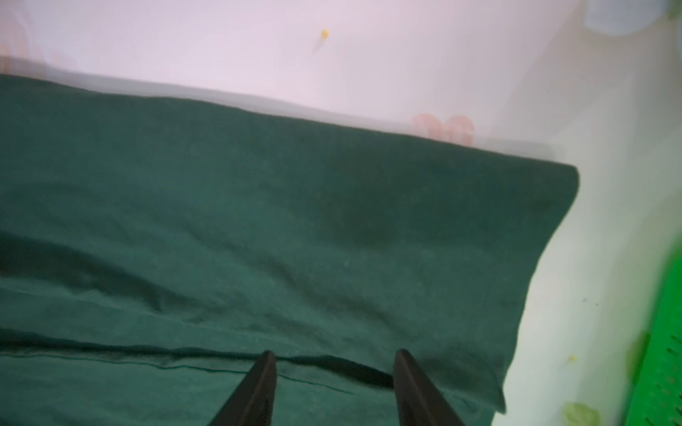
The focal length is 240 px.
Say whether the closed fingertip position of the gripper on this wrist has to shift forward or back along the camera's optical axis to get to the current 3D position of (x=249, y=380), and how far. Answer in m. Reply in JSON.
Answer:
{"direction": "back", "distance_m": 0.020}

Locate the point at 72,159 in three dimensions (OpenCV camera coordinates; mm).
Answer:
(-163, -37, 148)

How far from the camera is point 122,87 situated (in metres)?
0.14

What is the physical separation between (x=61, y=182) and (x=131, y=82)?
0.247ft

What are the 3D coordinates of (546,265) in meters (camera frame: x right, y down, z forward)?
(0.135, 0.025, 0.151)

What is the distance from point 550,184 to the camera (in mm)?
136

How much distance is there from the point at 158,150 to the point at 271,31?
9.5cm

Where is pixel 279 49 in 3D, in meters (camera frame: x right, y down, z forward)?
(-0.032, -0.093, 0.138)

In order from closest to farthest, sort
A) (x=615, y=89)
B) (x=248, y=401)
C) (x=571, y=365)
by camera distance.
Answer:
1. (x=248, y=401)
2. (x=615, y=89)
3. (x=571, y=365)

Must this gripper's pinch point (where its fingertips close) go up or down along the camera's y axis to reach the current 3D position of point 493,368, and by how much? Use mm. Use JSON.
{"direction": "down", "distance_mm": 42}

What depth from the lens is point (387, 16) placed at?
5.27 inches

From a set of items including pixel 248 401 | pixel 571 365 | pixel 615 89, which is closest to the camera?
pixel 248 401

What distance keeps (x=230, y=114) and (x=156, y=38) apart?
6.0 centimetres

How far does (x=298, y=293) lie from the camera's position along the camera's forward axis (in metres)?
0.16

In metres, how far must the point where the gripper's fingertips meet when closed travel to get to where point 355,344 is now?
0.08

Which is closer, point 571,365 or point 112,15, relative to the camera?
point 112,15

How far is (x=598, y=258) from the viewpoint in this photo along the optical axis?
0.489 ft

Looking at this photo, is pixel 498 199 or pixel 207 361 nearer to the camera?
pixel 498 199

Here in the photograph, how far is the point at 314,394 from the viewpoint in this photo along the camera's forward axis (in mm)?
175

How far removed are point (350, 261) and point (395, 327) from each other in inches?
2.09

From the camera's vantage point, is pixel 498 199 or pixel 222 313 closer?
pixel 498 199

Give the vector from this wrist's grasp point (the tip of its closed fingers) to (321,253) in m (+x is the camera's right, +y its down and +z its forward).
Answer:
(-0.009, -0.032, 0.058)

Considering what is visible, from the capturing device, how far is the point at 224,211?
15.0 centimetres

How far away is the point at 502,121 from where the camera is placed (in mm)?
140

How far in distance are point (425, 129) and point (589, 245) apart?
0.12 meters

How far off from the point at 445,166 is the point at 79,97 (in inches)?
8.67

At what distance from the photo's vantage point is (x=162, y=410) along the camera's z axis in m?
0.18
